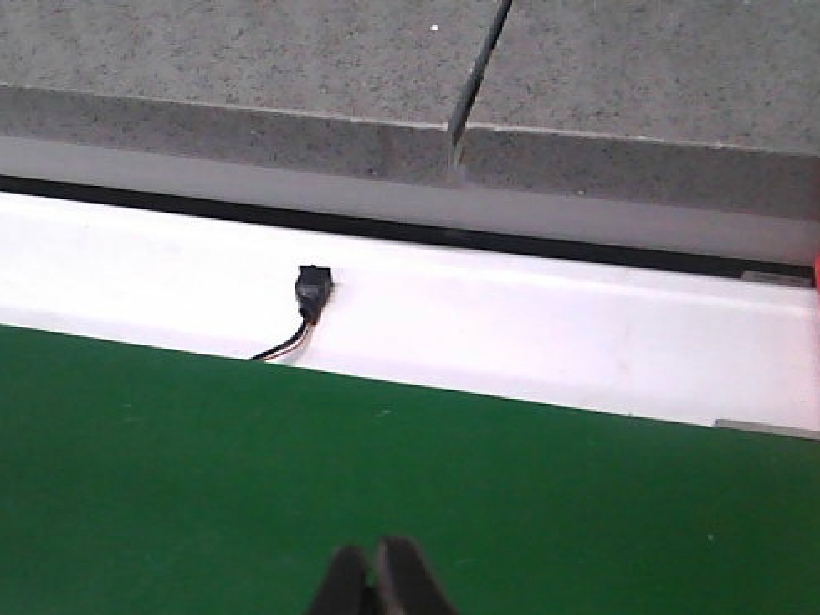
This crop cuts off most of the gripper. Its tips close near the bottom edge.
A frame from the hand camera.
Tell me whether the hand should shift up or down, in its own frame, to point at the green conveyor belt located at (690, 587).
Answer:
down
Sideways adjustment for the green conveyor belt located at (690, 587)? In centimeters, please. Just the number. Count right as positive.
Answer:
+11.5
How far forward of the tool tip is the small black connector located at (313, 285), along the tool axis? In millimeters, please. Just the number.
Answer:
395
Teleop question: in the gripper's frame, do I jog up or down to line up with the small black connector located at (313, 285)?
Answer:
down
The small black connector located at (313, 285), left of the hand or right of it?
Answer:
left
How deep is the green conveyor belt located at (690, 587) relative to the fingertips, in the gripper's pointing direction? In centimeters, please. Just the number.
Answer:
16.2
